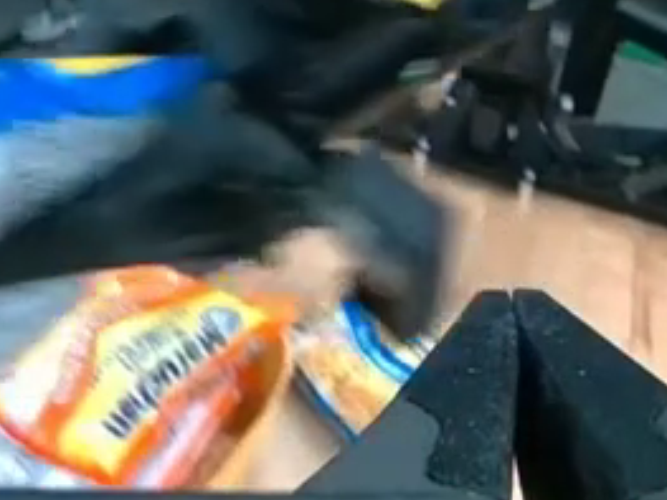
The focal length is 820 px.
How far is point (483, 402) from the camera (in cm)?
7.3
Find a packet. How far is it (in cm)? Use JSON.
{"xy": [158, 338], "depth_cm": 40.9}
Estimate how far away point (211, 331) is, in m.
0.425
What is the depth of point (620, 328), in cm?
66.2
